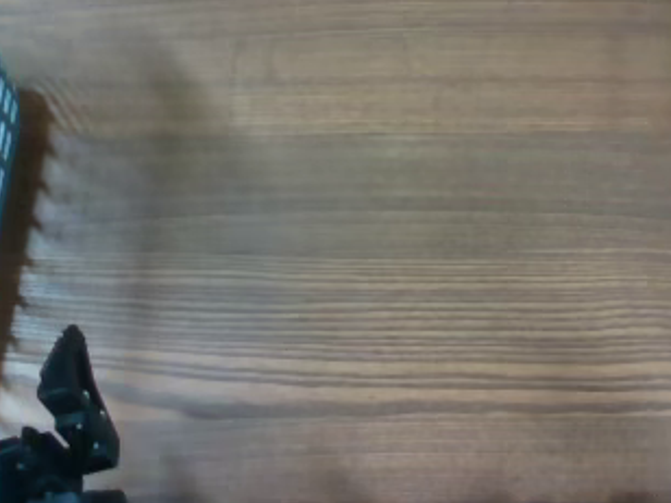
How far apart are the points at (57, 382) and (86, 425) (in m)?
0.029
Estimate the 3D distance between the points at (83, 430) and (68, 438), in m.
0.012
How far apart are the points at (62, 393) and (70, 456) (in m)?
0.051
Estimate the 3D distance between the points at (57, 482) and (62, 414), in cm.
3.8
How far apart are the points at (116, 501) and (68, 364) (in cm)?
18.1
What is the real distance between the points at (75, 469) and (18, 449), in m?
0.045
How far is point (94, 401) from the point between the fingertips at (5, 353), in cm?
7.4
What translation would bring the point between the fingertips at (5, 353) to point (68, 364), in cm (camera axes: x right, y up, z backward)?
5.6, 0.3, 5.4
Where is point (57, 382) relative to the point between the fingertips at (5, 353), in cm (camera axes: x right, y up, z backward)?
5.5, -0.4, 7.2
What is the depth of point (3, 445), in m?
0.533
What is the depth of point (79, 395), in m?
0.555
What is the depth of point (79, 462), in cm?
58.2
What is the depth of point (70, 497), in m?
0.569
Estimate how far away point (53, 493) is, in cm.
56.5
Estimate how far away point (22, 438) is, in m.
0.533
